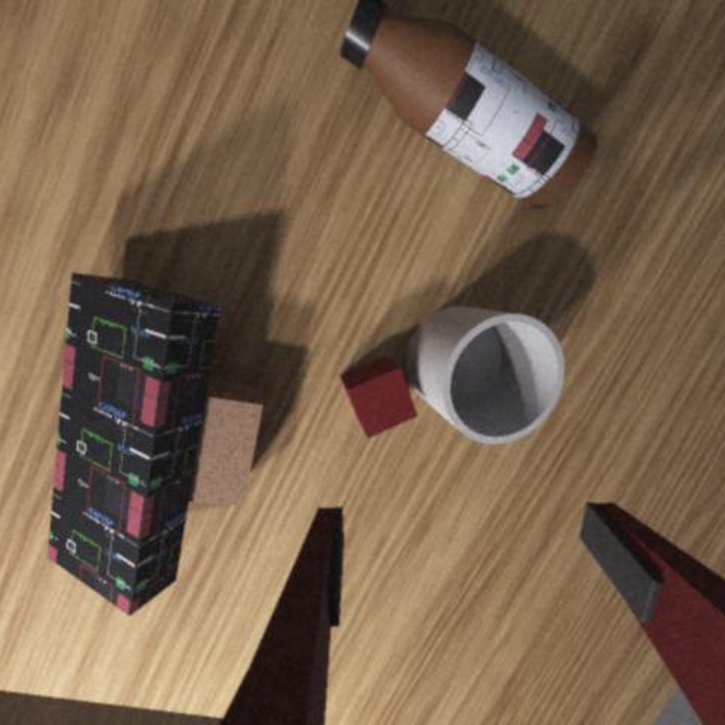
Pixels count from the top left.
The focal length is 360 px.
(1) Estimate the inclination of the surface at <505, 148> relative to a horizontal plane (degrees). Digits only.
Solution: 46
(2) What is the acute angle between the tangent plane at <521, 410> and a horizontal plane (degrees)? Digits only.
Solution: 90
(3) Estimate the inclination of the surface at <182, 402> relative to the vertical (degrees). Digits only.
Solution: 34
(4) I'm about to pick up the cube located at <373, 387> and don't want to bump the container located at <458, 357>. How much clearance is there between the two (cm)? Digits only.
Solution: 1
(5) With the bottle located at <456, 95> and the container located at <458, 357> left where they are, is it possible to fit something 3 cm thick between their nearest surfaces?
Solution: Yep
